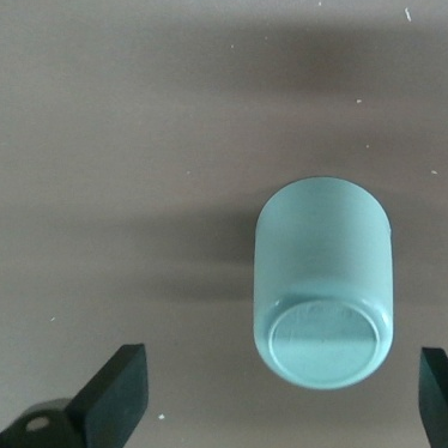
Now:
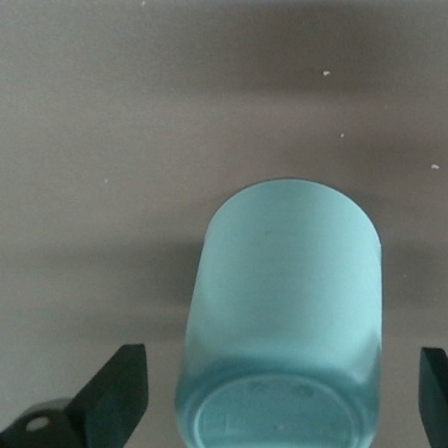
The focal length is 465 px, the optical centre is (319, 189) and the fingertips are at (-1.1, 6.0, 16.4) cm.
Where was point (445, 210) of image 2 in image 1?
[440, 205]
